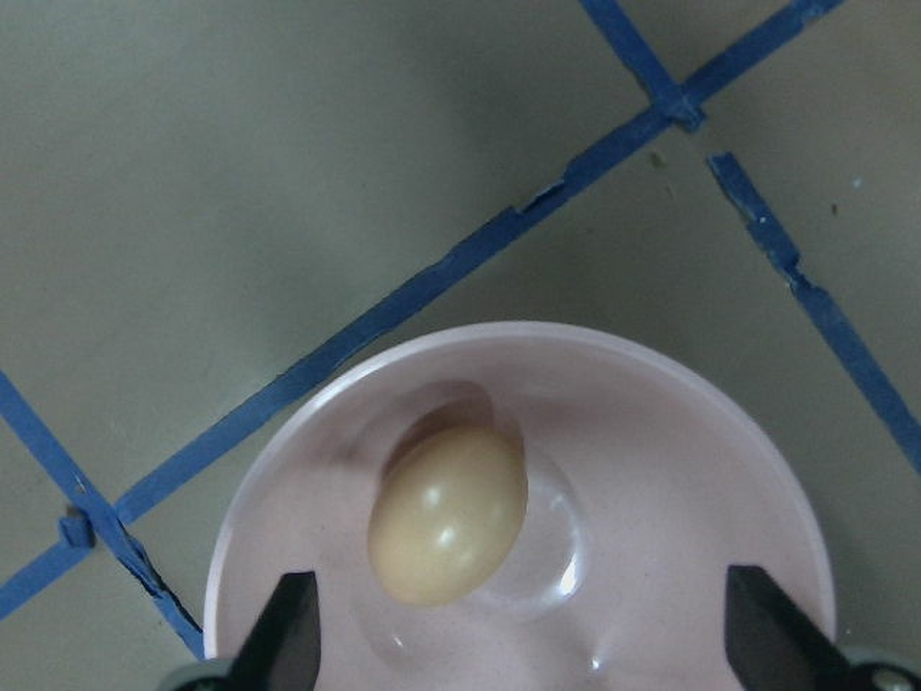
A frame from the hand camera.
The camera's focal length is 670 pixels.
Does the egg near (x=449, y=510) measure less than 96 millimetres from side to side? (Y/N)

Y

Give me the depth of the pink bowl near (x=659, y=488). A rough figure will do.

203 millimetres

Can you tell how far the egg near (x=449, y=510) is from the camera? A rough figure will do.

191 millimetres

